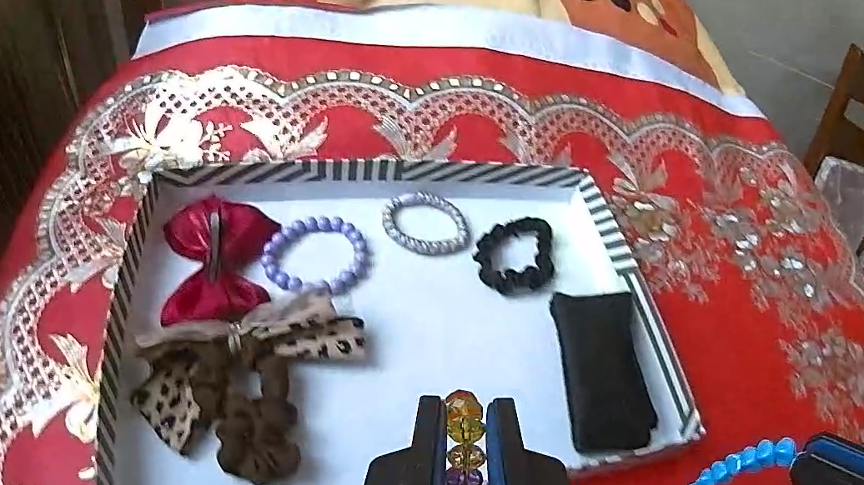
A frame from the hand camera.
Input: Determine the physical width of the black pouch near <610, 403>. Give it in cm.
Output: 4.5 centimeters
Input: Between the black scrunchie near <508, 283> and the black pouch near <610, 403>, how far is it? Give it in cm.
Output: 10.6 centimeters
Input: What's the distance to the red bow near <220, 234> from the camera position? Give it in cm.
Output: 30.1 centimeters
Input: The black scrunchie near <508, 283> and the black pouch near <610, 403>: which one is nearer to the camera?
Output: The black pouch
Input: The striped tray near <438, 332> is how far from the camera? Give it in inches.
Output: 12.5 inches
